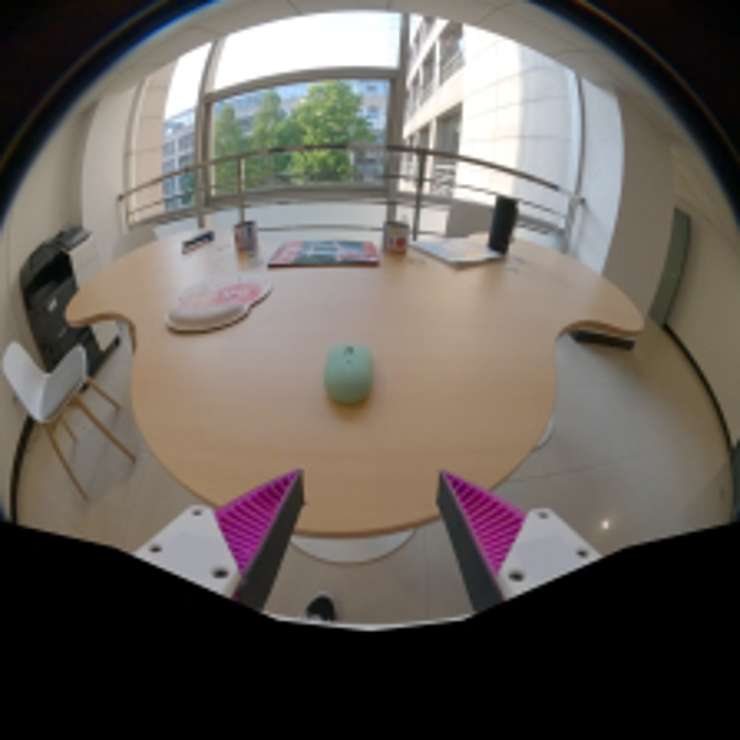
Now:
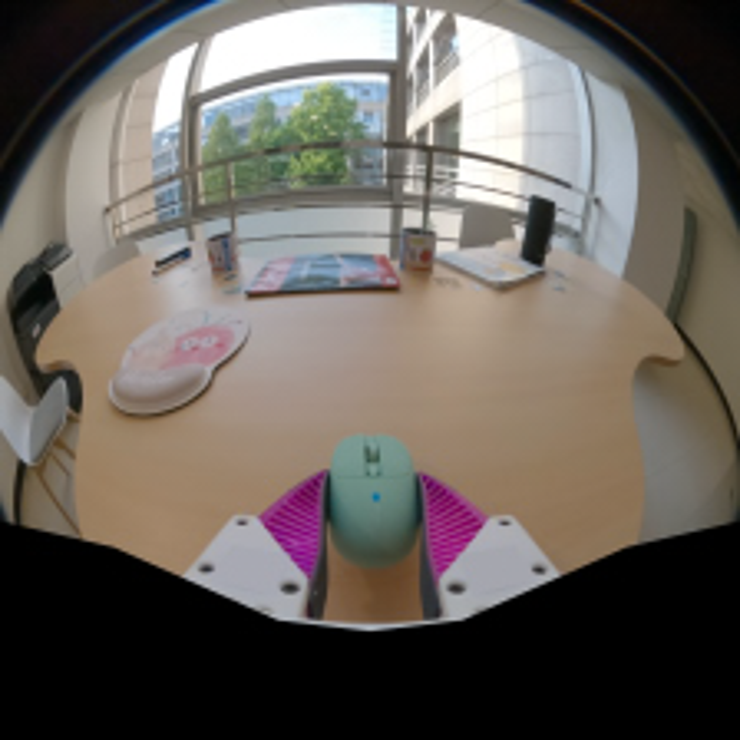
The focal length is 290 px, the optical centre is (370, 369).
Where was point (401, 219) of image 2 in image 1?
[395, 215]
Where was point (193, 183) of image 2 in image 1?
[205, 176]
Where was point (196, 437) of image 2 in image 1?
[239, 339]
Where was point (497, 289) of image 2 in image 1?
[455, 267]
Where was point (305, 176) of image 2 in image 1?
[308, 171]
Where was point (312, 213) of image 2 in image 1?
[314, 207]
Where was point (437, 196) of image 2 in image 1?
[427, 194]
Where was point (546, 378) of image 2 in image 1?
[475, 319]
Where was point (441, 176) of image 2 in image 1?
[432, 177]
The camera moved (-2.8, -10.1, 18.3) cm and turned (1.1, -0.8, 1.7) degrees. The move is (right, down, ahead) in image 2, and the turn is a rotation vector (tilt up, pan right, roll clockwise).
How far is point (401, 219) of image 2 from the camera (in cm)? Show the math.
In image 1: (395, 215)
Lens distortion: too large to triangulate
Estimated depth ≈ 173.7 cm
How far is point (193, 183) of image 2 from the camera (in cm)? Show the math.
In image 1: (205, 176)
Lens distortion: too large to triangulate
Estimated depth ≈ 147.0 cm
